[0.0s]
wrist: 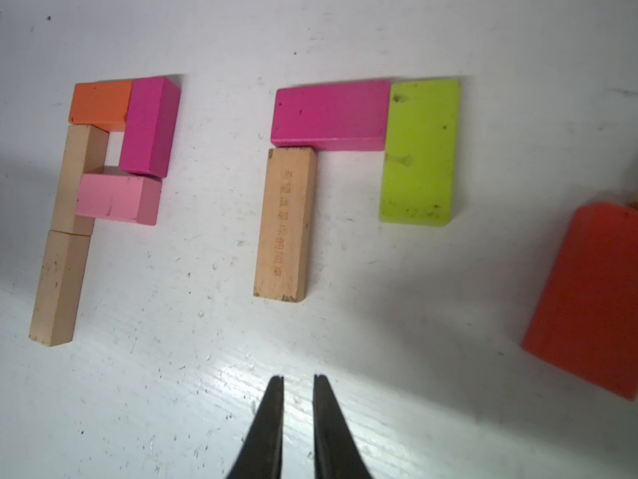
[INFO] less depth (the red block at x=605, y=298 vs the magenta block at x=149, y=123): the red block
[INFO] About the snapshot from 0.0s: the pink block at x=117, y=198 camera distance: 17 cm
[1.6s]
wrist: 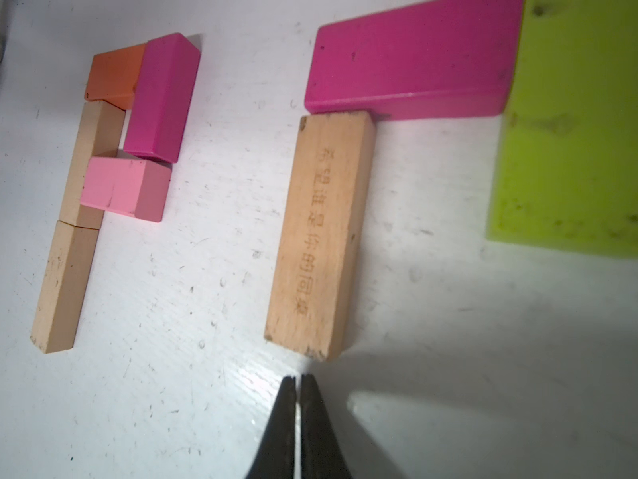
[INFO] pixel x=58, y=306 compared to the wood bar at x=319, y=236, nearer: the wood bar at x=319, y=236
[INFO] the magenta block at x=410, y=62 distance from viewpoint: 8 cm
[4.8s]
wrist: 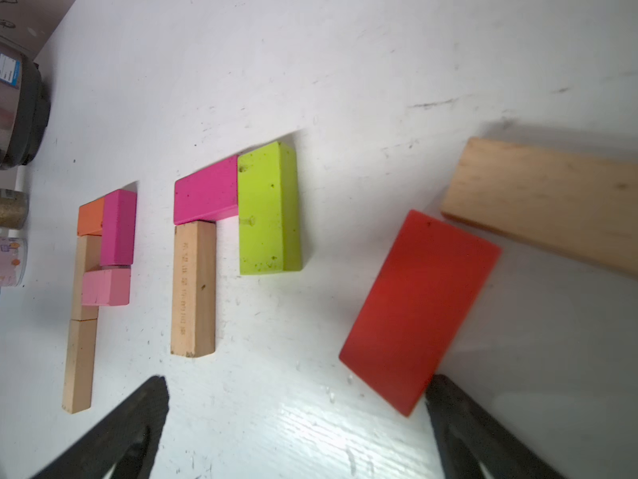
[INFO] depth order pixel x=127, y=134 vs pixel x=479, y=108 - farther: pixel x=127, y=134
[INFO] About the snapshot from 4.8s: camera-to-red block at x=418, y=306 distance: 9 cm
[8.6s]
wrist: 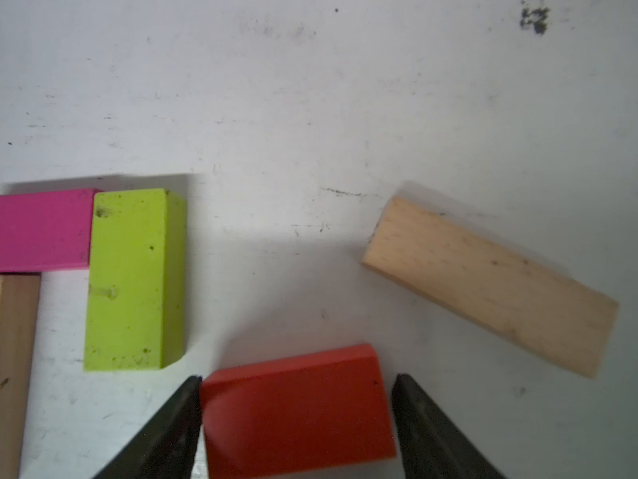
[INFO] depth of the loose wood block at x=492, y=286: 9 cm
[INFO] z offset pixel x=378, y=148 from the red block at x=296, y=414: 3 cm
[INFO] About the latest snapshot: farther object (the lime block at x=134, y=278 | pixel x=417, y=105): pixel x=417, y=105
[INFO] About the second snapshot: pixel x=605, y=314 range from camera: 7 cm
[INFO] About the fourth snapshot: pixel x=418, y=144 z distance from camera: 11 cm
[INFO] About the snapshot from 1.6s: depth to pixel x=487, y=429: 8 cm
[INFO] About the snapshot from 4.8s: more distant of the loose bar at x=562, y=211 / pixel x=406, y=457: pixel x=406, y=457
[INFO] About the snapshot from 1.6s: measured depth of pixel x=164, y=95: 13 cm
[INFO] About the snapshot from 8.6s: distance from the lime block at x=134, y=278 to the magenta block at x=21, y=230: 5 cm
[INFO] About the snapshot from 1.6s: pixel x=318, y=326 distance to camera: 9 cm
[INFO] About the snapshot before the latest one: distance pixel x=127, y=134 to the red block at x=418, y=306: 30 cm
